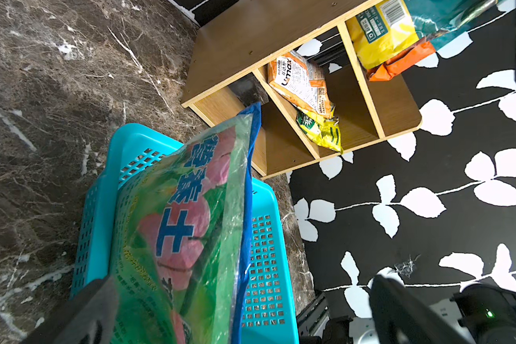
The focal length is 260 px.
left or right to line up w/ the blue perforated basket seen at (275, 319)? -> right
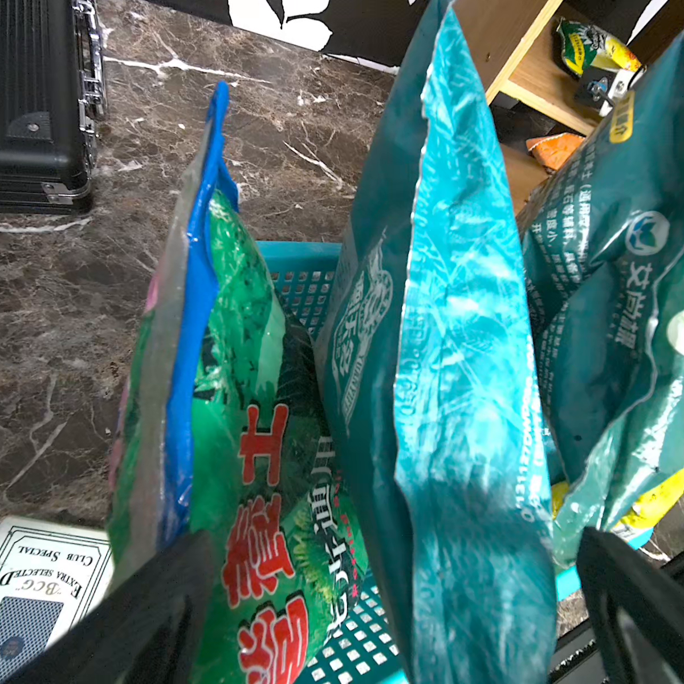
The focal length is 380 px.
left or right to line up w/ the card box seen at (12, 598)? -> left
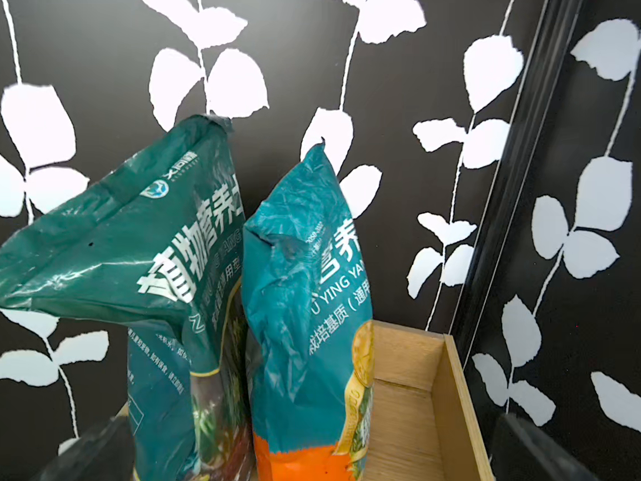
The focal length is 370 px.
left or right to line up w/ the dark-green bag seen at (149, 249)? -> left
